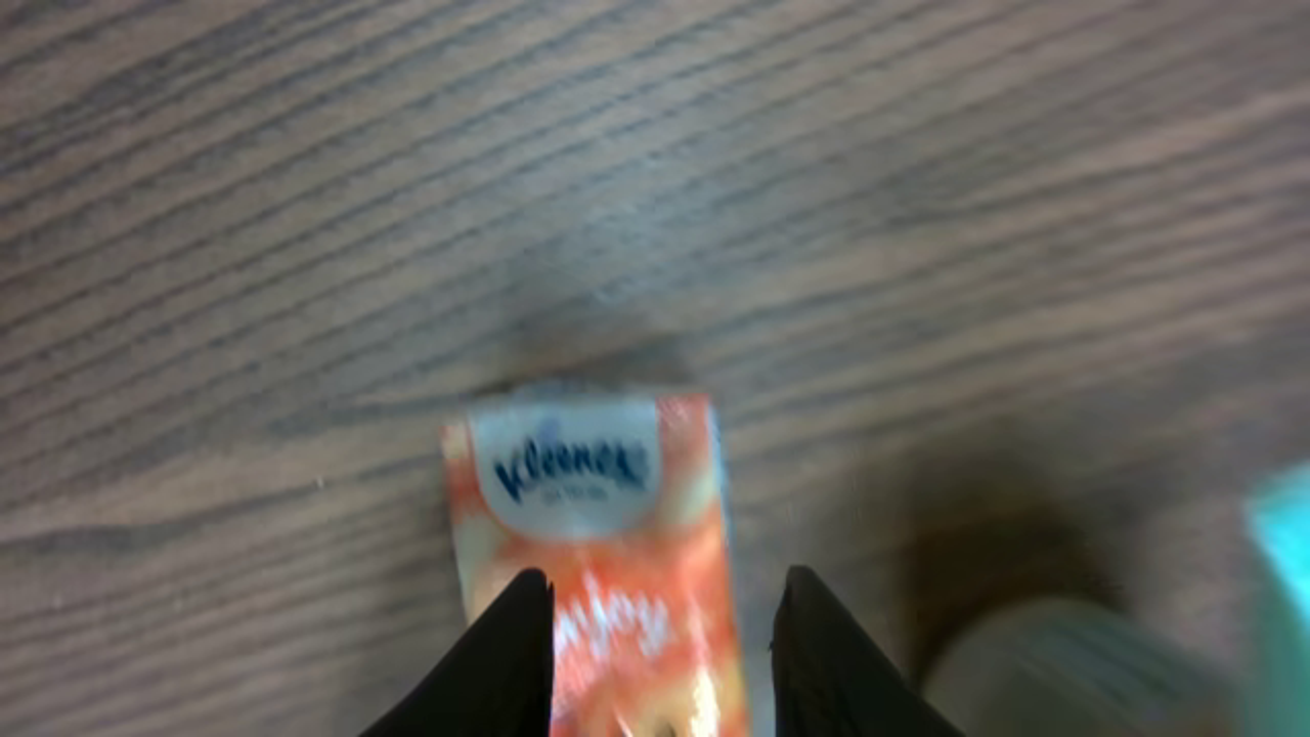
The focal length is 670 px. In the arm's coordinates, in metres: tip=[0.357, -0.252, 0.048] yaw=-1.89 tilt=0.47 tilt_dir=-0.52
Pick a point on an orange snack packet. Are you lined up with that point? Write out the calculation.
Orange snack packet: at (584, 471)
Spot straight below the gripper: (636, 552)
Offset right in the image ≈ -0.009 m
Offset up in the image ≈ 0.015 m
Image right, in the arm's axes = (cos(yaw), sin(yaw)) = (cos(-1.89), sin(-1.89)) = (-0.314, -0.949)
Image up, in the arm's axes = (-sin(yaw), cos(yaw)) = (0.949, -0.314)
Move = offset right × image right + offset up × image up = -0.009 × (-0.314, -0.949) + 0.015 × (0.949, -0.314) = (0.017, 0.004) m
Target = tip + move = (0.357, -0.252) + (0.017, 0.004) = (0.374, -0.248) m
Distance to move = √(0.017² + 0.004²) = 0.017 m
Lined up (within 0.02 m)? 0.017 < 0.02, so yes
